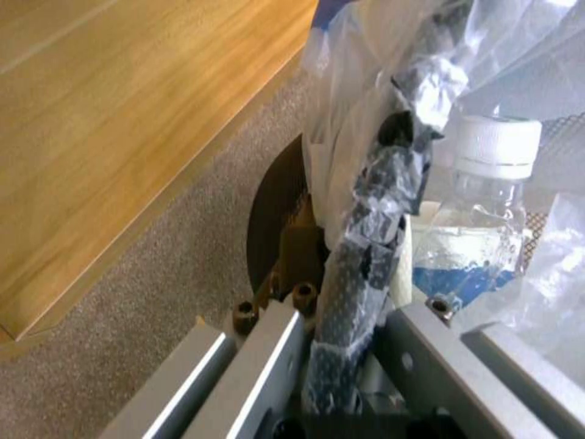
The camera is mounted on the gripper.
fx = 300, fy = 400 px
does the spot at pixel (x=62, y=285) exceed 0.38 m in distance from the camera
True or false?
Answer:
false
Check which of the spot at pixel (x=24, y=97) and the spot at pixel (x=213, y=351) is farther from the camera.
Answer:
spot at pixel (x=24, y=97)
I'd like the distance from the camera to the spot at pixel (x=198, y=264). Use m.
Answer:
0.362
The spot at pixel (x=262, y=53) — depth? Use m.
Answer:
0.331
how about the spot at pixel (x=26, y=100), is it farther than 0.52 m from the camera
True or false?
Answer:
false
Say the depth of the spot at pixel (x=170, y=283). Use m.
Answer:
0.345
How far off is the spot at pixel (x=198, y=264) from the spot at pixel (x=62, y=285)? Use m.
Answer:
0.150
